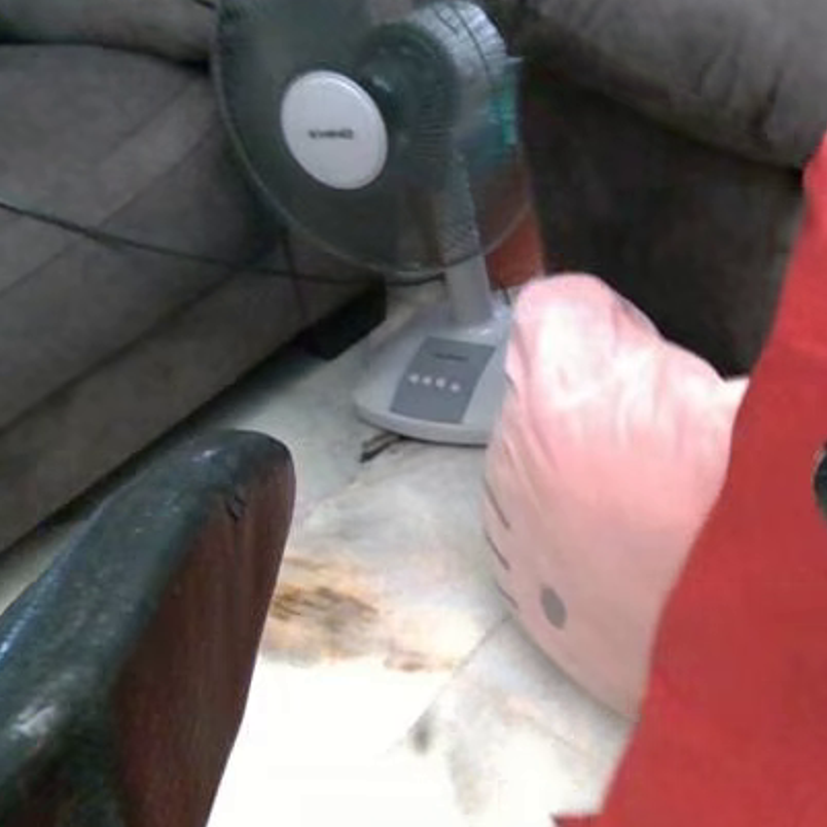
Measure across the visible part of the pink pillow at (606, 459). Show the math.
True size ≈ 29.4 cm
Edges: (562, 667), (638, 311)
Apparent size = sqrt((638 - 562)^2 + (667 - 311)^2) = 364 px
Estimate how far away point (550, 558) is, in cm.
62.8
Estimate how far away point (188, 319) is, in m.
0.906
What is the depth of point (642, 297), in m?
0.634
